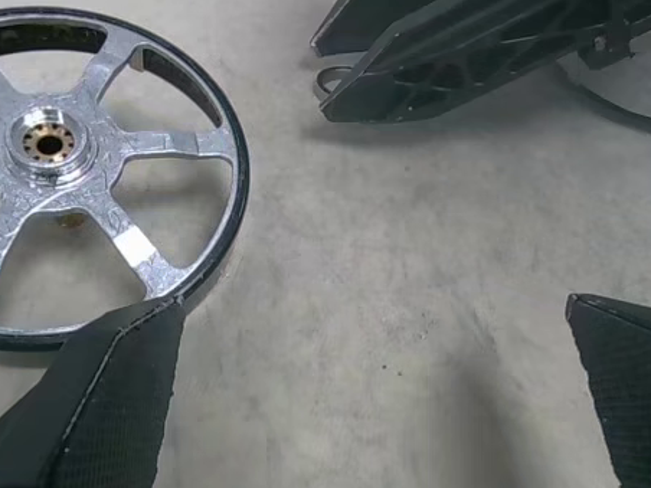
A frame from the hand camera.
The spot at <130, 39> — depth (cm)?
The camera sees the spot at <130, 39> at a depth of 12 cm.
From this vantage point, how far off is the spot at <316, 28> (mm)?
The estimated depth of the spot at <316, 28> from the camera is 180 mm.
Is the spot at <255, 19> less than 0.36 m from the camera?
yes
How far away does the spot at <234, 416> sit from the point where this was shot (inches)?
The camera is separated from the spot at <234, 416> by 4 in.
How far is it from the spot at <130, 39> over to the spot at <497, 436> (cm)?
Taking depth into account, the spot at <130, 39> and the spot at <497, 436> are 11 cm apart.
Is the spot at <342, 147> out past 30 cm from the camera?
no
